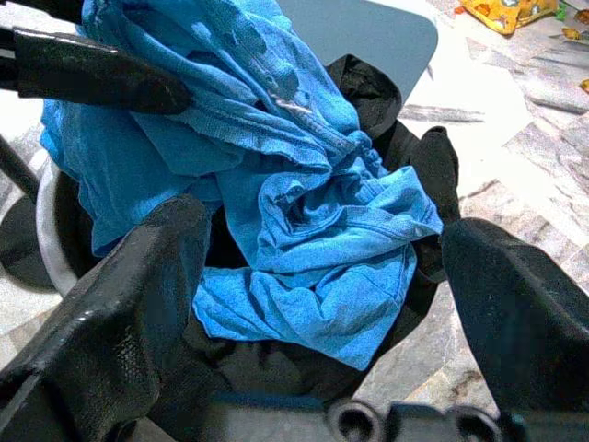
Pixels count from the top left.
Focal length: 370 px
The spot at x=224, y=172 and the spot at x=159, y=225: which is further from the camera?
the spot at x=224, y=172
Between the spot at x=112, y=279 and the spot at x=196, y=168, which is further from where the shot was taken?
the spot at x=196, y=168
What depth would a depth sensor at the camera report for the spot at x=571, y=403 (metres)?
0.064 metres
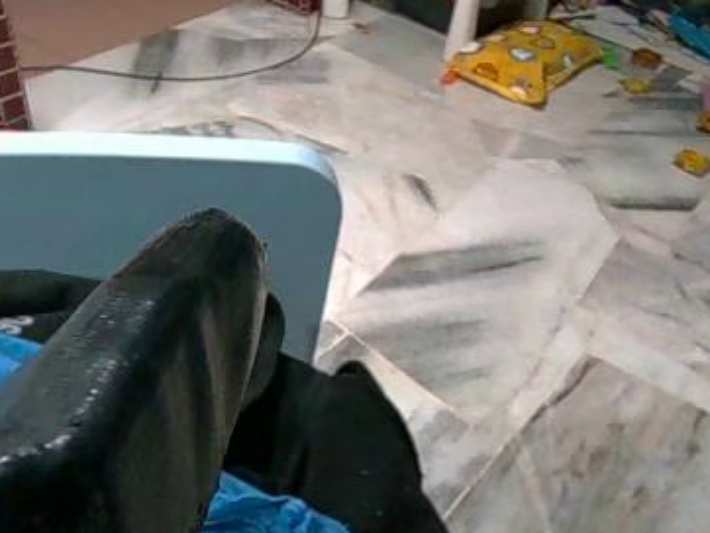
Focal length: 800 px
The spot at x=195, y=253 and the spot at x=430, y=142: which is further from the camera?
the spot at x=430, y=142
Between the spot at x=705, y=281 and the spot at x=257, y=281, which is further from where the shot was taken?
the spot at x=705, y=281
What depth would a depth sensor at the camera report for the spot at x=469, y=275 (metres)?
1.264 metres
